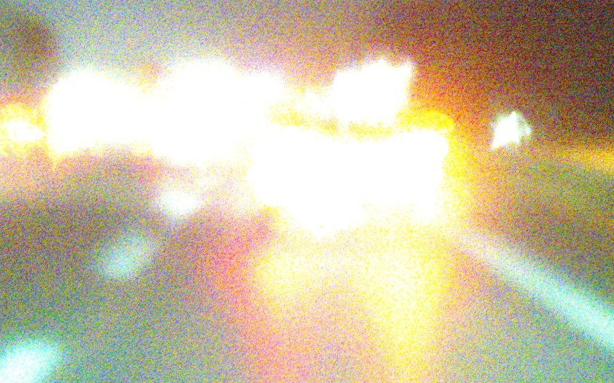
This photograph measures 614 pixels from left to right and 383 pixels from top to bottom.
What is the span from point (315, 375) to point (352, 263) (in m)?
9.26

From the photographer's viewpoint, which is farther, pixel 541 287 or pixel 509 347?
pixel 541 287

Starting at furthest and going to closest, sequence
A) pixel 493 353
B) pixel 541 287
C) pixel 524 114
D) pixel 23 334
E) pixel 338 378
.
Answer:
pixel 524 114 → pixel 541 287 → pixel 23 334 → pixel 493 353 → pixel 338 378

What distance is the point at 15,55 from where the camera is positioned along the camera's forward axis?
46461 mm

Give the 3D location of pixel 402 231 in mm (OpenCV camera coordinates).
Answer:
(990, 409, 21033)

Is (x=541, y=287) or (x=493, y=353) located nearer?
(x=493, y=353)

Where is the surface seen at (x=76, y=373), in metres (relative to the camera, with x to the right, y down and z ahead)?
(-1.32, 1.04, 11.67)

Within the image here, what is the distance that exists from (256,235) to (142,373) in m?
9.65

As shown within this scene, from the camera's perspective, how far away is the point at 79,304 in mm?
15917

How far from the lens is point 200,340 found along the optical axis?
13223 mm

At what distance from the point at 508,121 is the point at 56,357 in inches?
1517

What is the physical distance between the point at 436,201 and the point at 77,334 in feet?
26.6

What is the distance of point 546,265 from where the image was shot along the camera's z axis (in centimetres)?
1966

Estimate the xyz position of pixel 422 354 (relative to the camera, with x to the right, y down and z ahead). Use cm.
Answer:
(70, 97, 1222)

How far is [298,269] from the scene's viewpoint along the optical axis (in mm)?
20964

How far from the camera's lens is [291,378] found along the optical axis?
38.9 ft

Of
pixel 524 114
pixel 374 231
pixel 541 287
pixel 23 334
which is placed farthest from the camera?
pixel 524 114

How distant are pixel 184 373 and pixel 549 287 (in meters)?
6.41

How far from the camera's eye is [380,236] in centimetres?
2105

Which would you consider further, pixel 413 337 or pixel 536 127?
pixel 536 127

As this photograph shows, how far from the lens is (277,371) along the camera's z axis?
466 inches

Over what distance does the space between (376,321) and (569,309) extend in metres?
2.22

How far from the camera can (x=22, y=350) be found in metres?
12.9
